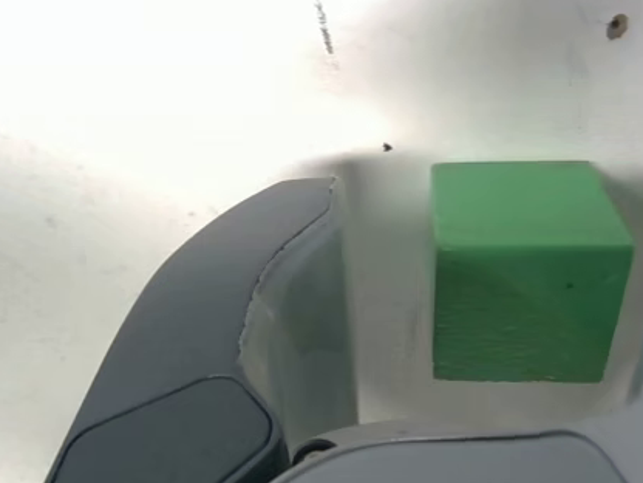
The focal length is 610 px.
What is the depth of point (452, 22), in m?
0.138
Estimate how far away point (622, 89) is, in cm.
14.2
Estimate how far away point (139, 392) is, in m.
0.075
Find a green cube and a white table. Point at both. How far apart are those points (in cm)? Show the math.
Green cube: pixel (529, 276), depth ≈ 12.0 cm
White table: pixel (127, 53), depth ≈ 15.0 cm
Difference across the image ≈ 10.5 cm
Depth difference = 15.0 - 12.0 = 3.0 cm
Straight-line distance = sqrt(difference across the image^2 + depth difference^2) = sqrt(10.5^2 + 3.0^2) = 10.9 cm
